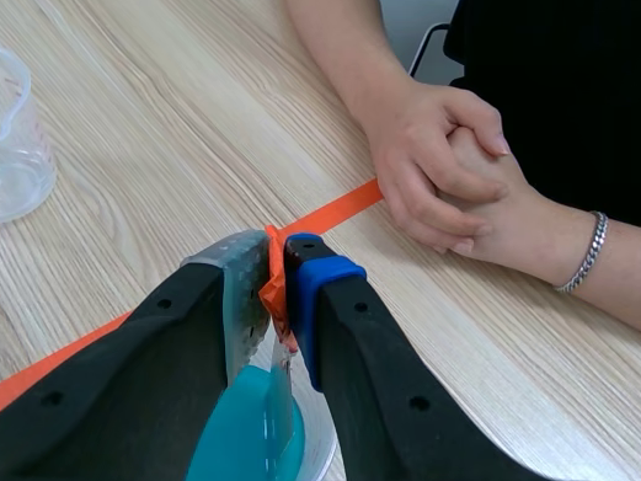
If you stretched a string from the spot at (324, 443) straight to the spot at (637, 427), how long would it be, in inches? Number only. 8.7
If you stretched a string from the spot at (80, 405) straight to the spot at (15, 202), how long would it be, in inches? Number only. 12.0
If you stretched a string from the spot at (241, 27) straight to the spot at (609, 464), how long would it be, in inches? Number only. 19.3
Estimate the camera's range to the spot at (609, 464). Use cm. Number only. 29.8
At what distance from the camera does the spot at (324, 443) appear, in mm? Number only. 248
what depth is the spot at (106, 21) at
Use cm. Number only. 47.1
